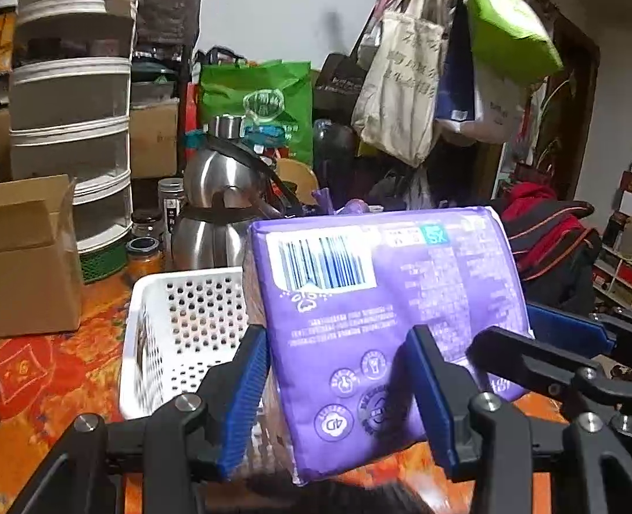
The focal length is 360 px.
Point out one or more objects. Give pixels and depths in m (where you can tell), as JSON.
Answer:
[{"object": "open cardboard box", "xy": [16, 256]}, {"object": "orange tablecloth", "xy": [51, 372], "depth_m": 0.354}, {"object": "steel kettle", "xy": [219, 210], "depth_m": 0.473}, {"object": "soft purple pack", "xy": [394, 292], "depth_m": 0.128}, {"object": "white perforated basket", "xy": [185, 314], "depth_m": 0.404}]

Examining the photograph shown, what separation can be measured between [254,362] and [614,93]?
3.52 metres

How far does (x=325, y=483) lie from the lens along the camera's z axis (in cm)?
25.2

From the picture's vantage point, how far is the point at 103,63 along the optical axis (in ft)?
1.41

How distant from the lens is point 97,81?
0.44m

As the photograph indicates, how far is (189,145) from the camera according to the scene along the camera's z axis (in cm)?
102.9

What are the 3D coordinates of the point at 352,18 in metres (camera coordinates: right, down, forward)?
(0.148, -1.054, 1.331)

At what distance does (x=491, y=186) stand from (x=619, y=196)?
4.499 ft

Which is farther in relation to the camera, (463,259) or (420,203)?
(420,203)

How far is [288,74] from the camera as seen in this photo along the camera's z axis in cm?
103.9

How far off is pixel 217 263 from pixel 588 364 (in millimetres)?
446

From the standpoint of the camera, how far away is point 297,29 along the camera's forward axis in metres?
1.27

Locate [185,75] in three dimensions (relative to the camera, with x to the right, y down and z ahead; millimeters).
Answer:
(-394, -527, 907)

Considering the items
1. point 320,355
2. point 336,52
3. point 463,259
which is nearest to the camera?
point 320,355

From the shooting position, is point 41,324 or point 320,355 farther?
point 41,324

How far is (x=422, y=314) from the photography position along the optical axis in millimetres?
129

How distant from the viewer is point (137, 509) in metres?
0.24

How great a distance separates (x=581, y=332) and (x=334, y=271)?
0.12 m
